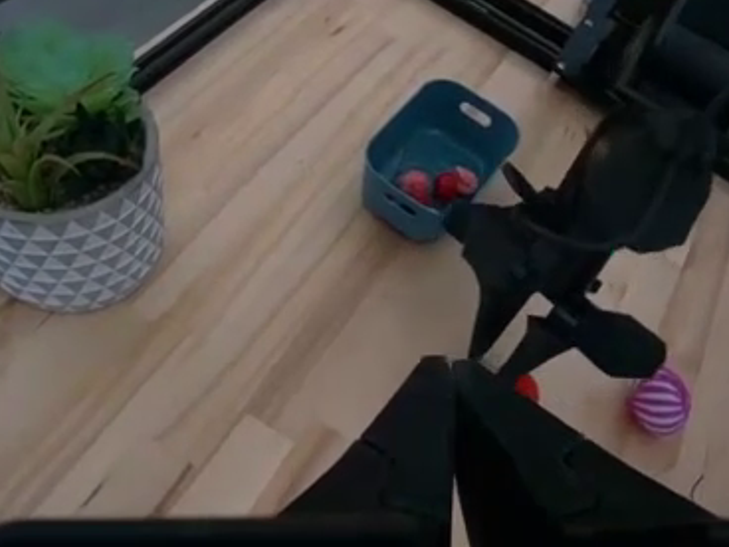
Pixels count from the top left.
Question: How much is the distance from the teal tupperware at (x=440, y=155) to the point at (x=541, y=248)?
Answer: 26.6 cm

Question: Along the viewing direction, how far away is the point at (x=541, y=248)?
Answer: 39.8 cm

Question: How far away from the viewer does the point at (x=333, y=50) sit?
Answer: 68.9 cm

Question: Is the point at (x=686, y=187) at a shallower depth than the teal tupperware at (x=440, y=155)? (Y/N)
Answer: Y

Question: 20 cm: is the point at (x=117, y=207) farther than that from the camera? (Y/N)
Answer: Y

